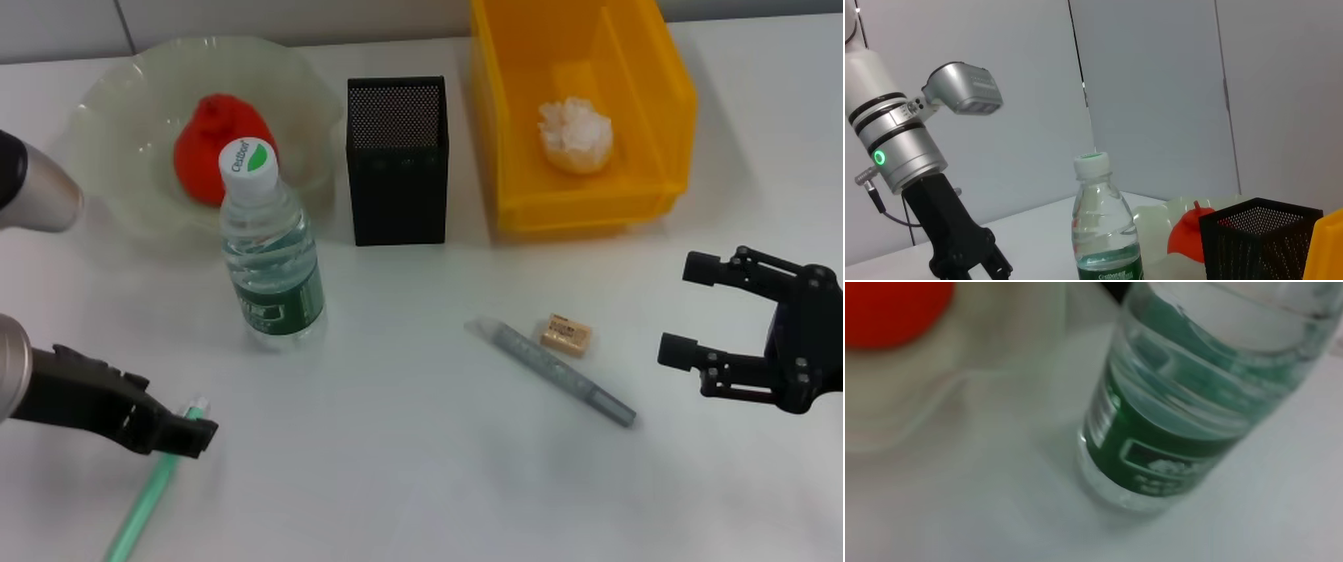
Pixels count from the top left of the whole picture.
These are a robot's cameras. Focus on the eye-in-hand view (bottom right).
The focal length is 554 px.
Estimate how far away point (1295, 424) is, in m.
0.285
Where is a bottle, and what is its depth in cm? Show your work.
Location: (1186, 398)
Edge pixels: (1115, 330), (1294, 390)
Size in the image = sqrt((1294 - 1115)**2 + (390 - 330)**2) = 189 px
True size ~ 5.6 cm
Depth = focal length * true size / size in the image = 554 * 5.6 / 189 = 16.4 cm
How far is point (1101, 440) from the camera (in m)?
0.214
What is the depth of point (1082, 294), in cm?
30.2
